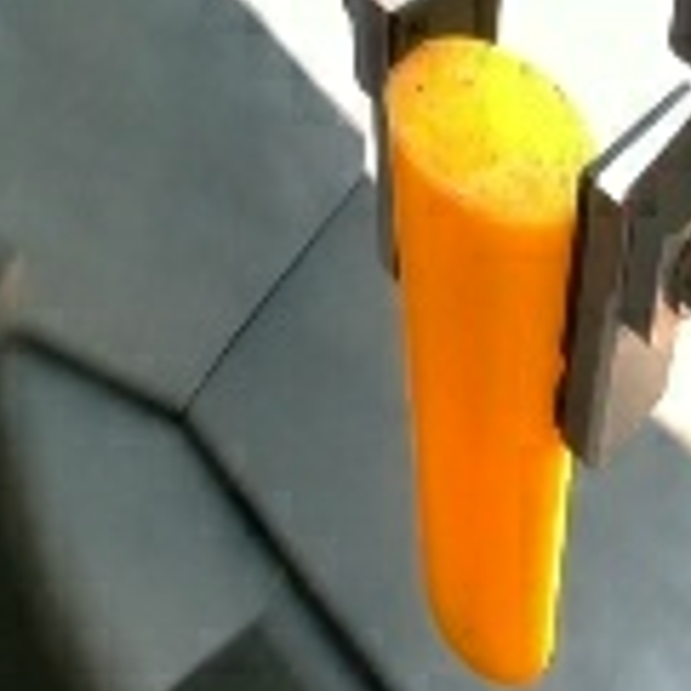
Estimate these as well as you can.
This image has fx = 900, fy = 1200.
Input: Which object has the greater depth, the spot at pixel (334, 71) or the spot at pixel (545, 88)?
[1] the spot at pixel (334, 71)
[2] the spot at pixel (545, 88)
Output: [1] the spot at pixel (334, 71)
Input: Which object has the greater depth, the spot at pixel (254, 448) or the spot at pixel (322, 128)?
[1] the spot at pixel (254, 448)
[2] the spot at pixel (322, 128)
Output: [2] the spot at pixel (322, 128)
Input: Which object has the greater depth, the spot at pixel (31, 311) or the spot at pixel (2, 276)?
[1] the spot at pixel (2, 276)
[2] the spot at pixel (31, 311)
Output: [2] the spot at pixel (31, 311)
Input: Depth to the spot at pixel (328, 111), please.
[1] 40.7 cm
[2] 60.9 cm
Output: [2] 60.9 cm
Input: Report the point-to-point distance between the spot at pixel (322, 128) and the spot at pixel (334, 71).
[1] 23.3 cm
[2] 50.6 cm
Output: [1] 23.3 cm
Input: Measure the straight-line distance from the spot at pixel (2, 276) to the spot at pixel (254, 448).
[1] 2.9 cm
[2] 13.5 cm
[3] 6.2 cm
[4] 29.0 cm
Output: [4] 29.0 cm
